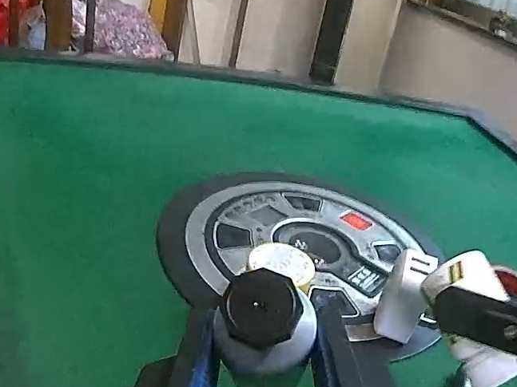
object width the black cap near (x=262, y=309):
1.6 cm
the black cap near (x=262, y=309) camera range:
9.9 cm
